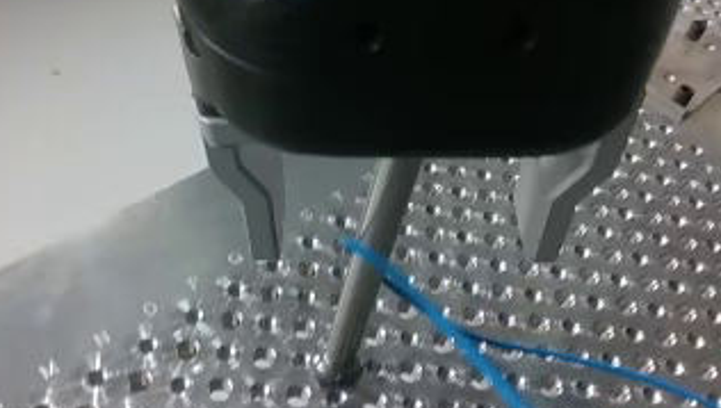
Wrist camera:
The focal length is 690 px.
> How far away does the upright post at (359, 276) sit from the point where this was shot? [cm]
21.7
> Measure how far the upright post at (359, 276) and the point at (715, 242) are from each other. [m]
0.218
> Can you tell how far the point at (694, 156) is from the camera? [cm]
38.9
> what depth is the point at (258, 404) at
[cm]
24.9
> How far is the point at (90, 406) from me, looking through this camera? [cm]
23.8
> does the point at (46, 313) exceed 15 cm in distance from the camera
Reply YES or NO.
YES
